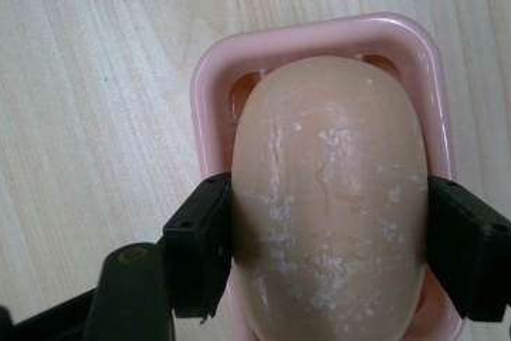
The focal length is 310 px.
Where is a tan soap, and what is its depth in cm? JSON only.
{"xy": [328, 166], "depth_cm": 7.2}
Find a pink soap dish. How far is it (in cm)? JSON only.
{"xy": [379, 39], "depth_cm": 10.2}
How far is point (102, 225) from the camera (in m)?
0.138
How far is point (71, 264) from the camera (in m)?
0.140
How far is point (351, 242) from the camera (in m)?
0.071
